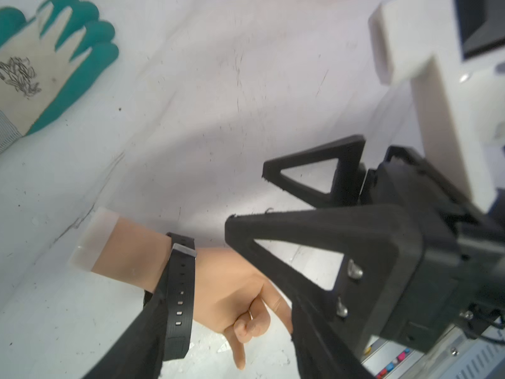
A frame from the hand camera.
The teal glove at (44, 58): how do the jaws need to move on all three axes to get there?
Left 21.0 cm, up 10.1 cm, forward 21.1 cm.
